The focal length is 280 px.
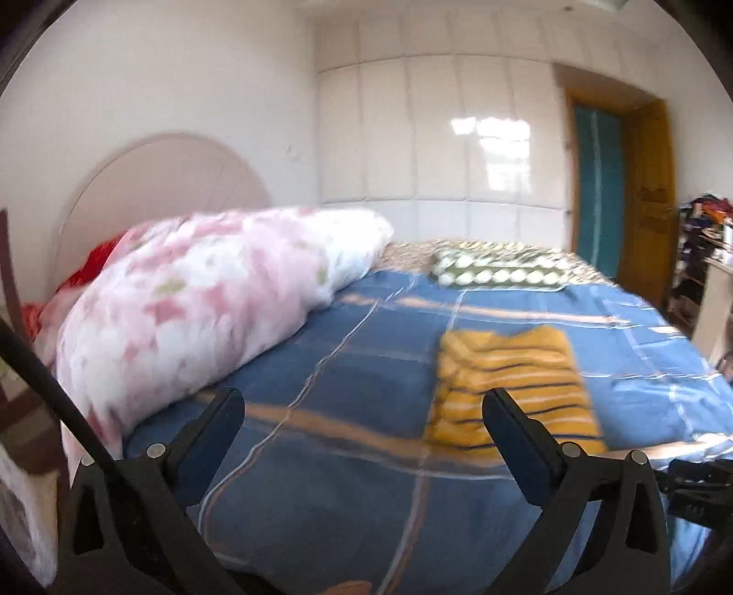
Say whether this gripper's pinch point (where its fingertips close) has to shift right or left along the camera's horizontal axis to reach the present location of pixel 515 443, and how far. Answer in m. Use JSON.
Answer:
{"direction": "right", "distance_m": 0.051}

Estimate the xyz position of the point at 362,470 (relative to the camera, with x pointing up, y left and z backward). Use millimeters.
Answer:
(-166, 2, -253)

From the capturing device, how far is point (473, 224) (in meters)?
2.097

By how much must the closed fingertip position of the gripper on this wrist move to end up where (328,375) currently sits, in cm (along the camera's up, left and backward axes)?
(-7.1, 5.5, -29.3)

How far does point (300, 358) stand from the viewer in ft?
1.557

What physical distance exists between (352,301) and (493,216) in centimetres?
185.0

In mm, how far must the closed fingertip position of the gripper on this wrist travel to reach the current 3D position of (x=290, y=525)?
181

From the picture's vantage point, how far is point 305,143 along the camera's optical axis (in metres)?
1.977

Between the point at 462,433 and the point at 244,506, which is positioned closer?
the point at 244,506

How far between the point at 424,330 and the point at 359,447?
31.5 cm

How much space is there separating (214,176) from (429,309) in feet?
4.382

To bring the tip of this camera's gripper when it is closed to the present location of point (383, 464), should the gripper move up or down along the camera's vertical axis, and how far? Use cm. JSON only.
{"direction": "down", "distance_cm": 12.9}

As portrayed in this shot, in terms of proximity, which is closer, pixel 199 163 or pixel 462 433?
pixel 462 433

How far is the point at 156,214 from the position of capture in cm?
96.5

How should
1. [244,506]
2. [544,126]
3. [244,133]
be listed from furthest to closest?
[544,126] > [244,133] > [244,506]

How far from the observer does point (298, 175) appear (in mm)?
2001

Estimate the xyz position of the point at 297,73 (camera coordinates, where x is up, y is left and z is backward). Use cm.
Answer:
(189.1, 54.2, -165.0)

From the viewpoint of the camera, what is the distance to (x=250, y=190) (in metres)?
1.544

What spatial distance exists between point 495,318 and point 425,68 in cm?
224.6

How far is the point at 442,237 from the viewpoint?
2.212 metres

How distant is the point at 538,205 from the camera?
1.873 meters

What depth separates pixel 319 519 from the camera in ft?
0.645

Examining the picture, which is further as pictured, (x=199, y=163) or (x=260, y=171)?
(x=260, y=171)

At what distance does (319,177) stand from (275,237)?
6.751ft

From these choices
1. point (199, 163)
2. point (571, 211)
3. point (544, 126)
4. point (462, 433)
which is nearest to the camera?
point (462, 433)

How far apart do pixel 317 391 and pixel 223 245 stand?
0.940 feet

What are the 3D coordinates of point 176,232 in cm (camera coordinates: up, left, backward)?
(15.0, 37.6, -45.9)
